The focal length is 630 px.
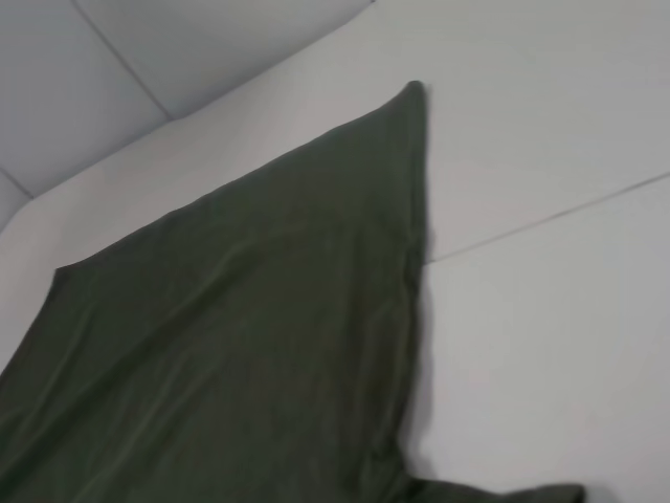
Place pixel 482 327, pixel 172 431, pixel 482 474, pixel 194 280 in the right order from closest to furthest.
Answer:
pixel 482 474, pixel 482 327, pixel 172 431, pixel 194 280

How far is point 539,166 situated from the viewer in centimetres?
45.1

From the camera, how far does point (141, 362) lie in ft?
1.820

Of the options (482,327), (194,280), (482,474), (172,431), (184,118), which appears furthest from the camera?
(184,118)

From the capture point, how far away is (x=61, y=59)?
102.8cm

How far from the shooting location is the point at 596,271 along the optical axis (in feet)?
1.169

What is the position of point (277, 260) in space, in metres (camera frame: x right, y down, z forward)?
(-0.055, 0.005, 0.554)

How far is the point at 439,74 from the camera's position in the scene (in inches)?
25.45

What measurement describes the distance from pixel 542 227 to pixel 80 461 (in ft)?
1.263

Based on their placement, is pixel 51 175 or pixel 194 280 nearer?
pixel 194 280

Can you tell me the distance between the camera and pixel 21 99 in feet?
3.573

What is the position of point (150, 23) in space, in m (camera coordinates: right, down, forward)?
(-0.288, -0.349, 0.968)

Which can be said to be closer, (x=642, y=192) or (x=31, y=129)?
(x=642, y=192)

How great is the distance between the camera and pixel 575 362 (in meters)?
0.322

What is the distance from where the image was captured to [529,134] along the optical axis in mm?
485

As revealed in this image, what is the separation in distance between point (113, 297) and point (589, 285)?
511 mm

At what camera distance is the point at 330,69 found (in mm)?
839

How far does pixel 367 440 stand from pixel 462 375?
0.207 ft

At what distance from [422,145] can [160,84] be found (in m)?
0.627

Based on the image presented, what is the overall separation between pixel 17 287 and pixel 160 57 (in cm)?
40.9

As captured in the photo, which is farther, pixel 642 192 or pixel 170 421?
pixel 170 421

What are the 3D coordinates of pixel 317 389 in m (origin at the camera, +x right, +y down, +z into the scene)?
(-0.015, 0.086, 0.402)

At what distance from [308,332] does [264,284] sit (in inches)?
3.88
